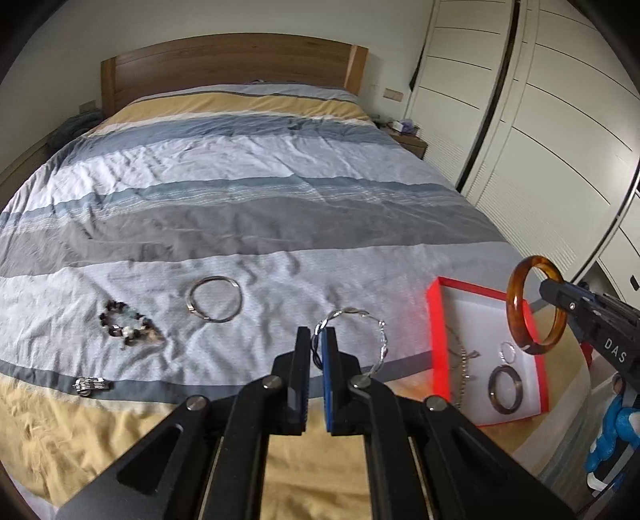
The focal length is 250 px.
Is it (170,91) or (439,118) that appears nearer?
(170,91)

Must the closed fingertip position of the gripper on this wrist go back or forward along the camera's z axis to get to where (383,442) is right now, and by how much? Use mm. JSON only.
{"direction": "back", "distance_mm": 83}

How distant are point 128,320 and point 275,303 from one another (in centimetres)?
19.1

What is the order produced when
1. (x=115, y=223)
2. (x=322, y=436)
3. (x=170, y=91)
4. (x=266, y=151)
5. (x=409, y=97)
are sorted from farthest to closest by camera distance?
(x=409, y=97), (x=170, y=91), (x=266, y=151), (x=115, y=223), (x=322, y=436)

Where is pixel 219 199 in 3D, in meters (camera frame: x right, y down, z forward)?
(-0.185, -0.133, 0.427)

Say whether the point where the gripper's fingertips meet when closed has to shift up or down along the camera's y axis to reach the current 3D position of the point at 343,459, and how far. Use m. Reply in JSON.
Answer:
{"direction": "down", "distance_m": 0.145}

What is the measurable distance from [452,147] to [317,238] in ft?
4.903

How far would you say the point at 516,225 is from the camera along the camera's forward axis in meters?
0.959

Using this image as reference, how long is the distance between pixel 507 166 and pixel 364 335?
1.342m

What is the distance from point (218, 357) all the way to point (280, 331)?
0.249ft

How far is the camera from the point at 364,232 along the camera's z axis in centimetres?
41.0

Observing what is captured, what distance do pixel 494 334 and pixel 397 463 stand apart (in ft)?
1.234

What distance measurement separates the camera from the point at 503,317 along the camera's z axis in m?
0.326

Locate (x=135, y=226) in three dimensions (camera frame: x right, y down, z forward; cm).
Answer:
(-31.6, -7.5, 34.0)

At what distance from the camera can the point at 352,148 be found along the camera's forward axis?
766 millimetres

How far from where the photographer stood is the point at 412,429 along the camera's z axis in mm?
59

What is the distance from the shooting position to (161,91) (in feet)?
3.355

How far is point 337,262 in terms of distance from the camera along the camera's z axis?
35.2 cm

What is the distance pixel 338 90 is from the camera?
1.237 m

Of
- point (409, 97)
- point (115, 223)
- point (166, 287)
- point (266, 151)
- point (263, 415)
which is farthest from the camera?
point (409, 97)

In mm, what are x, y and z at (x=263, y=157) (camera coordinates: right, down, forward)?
(-141, -298, 594)

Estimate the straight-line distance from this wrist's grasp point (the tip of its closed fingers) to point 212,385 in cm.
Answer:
15.6

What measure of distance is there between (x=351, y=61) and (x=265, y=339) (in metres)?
1.805

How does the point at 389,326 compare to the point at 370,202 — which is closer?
the point at 389,326

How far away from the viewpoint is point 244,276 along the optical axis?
31.4 centimetres

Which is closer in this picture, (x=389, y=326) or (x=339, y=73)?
(x=389, y=326)

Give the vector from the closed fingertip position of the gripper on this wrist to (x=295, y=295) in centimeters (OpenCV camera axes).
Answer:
(-2.6, -0.3, 17.5)
